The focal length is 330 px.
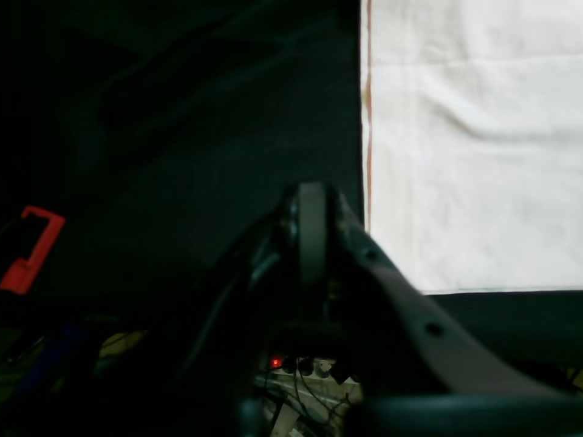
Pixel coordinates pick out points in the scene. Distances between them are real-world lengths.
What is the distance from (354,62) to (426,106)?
5.5 cm

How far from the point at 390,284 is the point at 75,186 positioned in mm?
245

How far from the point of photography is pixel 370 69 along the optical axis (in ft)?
0.654

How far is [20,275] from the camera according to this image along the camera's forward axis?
0.220m

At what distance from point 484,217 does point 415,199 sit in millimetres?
35

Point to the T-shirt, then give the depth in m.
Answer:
(521, 140), 0.167 m

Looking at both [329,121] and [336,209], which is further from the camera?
[329,121]

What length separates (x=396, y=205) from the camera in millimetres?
174

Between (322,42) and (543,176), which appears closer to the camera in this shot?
(543,176)

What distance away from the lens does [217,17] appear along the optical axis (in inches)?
9.54

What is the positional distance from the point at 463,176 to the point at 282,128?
0.360 feet

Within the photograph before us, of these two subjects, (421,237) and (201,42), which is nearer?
(421,237)

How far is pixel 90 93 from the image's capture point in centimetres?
25.6

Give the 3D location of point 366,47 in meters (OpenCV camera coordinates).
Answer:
(0.047, -0.107, 0.204)

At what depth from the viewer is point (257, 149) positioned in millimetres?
209

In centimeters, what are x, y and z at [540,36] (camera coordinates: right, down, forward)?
(14.0, -10.3, 17.7)

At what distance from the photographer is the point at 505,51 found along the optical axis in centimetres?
17.9

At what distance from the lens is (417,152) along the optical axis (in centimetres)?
17.9
